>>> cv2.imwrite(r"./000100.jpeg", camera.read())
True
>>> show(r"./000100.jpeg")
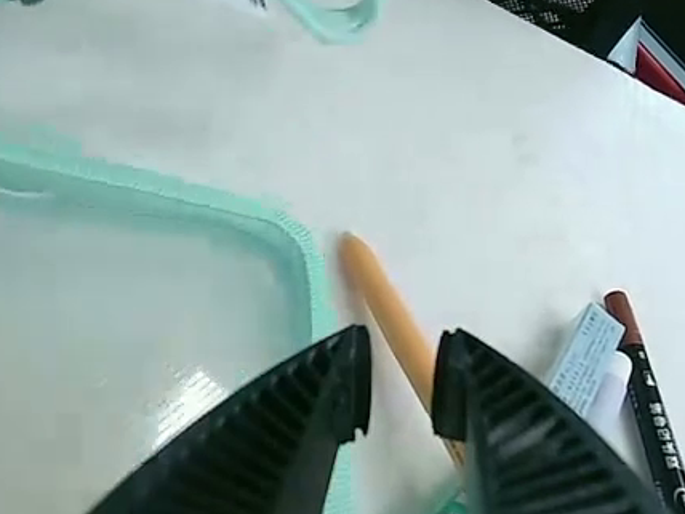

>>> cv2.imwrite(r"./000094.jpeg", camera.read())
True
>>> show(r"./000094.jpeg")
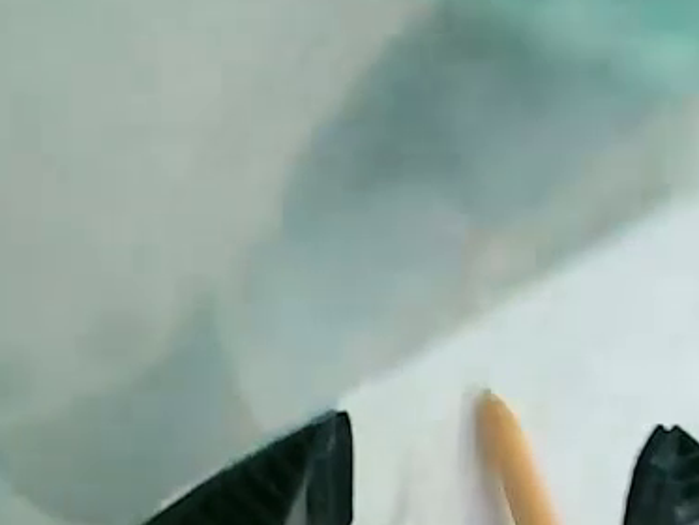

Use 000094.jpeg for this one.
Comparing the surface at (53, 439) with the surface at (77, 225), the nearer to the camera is the surface at (53, 439).
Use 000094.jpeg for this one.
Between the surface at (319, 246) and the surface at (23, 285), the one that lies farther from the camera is the surface at (319, 246).
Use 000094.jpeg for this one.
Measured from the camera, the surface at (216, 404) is 22.7 cm away.
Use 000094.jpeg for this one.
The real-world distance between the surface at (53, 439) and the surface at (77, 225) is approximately 6.2 cm.
